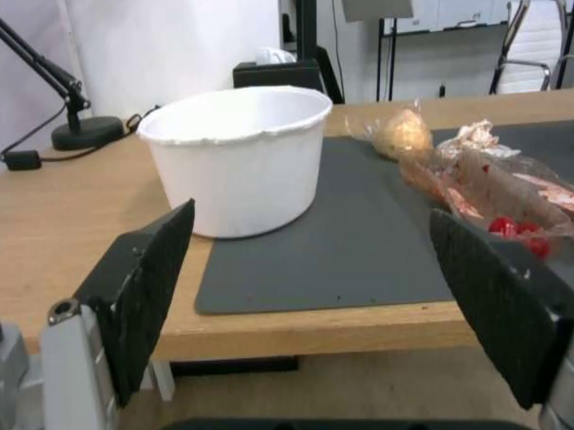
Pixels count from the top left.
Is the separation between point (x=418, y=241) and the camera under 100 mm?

no

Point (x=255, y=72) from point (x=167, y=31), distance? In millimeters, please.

~282 mm

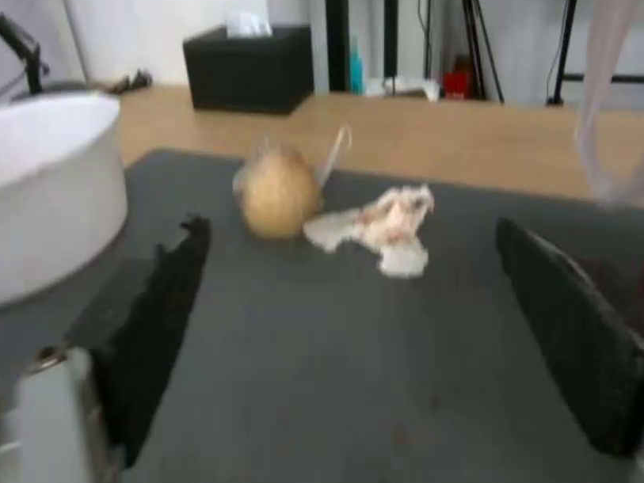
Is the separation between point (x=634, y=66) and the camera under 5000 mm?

yes

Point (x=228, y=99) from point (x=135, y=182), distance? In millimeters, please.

~229 mm

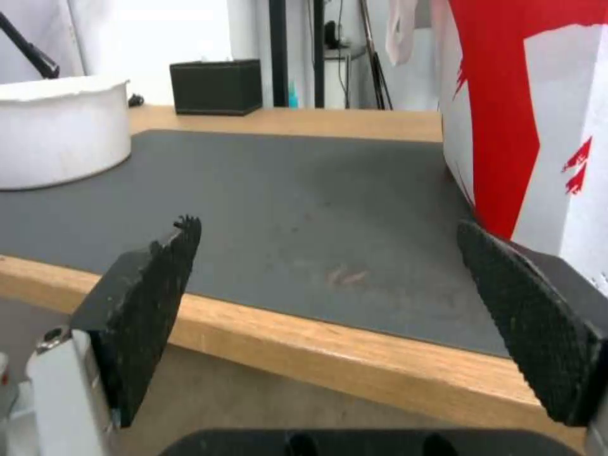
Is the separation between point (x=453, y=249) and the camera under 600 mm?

yes

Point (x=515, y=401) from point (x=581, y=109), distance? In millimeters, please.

~132 mm

